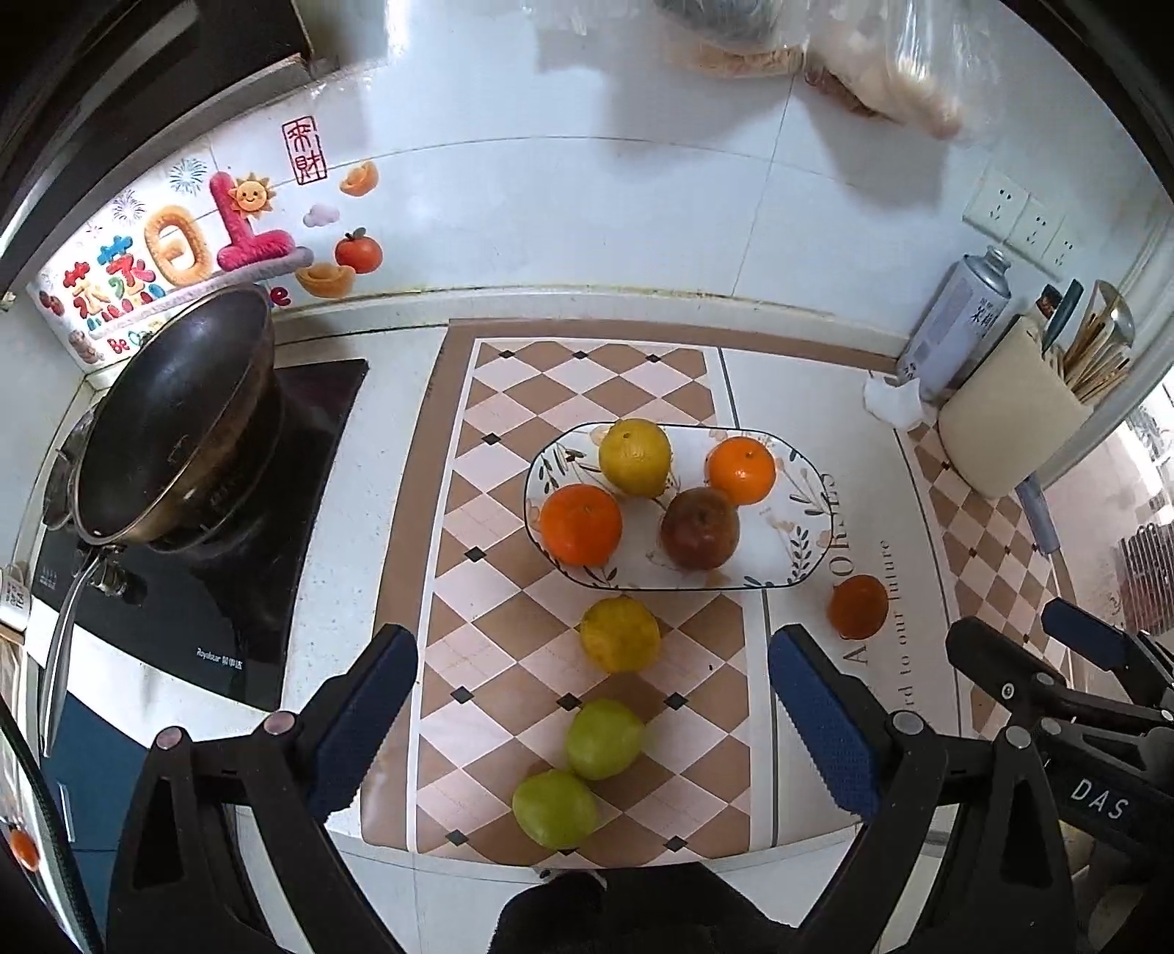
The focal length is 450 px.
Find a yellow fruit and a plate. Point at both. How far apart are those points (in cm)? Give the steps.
Yellow fruit: pixel (617, 630), depth ≈ 29.5 cm
Plate: pixel (784, 538), depth ≈ 37.7 cm
Gap in the image plane ≈ 16.5 cm
Depth gap = 37.7 − 29.5 = 8.2 cm
Straight-line distance = √(gap in the image plane² + depth gap²) = √(16.5² + 8.2²) = 18.4 cm
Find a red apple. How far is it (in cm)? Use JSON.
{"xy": [356, 249], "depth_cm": 40.7}
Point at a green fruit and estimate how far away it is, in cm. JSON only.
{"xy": [605, 737], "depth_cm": 26.4}
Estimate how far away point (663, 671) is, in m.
0.33
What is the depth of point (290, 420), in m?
0.43
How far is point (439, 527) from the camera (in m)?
0.38
